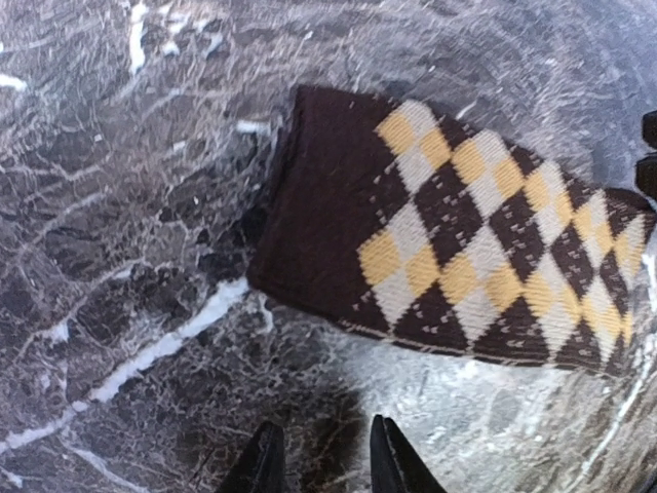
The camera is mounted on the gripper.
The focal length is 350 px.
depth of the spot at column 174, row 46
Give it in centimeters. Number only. 11.1
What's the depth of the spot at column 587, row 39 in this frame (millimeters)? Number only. 149
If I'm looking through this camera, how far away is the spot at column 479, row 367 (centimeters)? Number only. 11.1
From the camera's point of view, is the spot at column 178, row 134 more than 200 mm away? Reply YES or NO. NO
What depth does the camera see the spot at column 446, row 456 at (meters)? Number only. 0.105
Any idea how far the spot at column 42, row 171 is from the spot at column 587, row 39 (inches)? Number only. 11.5
